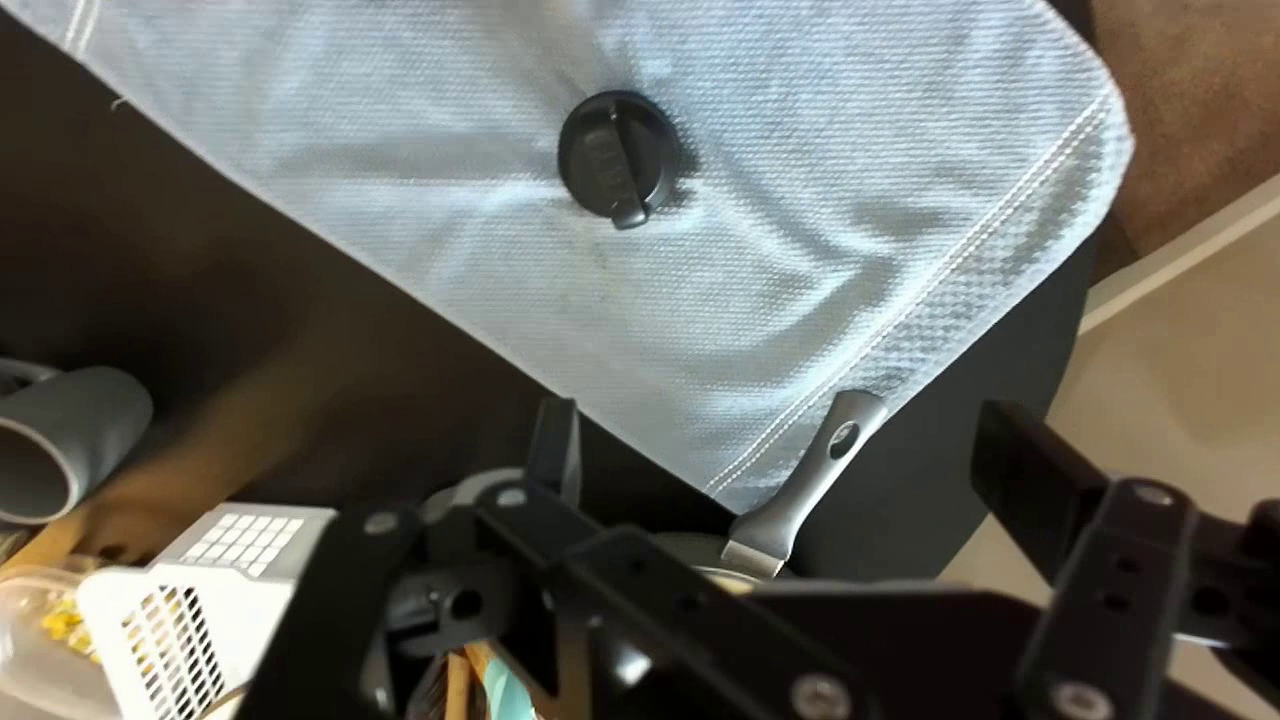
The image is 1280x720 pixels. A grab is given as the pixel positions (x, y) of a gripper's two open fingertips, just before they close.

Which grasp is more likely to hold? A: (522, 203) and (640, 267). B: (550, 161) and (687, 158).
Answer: B

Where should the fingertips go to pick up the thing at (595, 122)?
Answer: [[555, 124], [682, 182]]

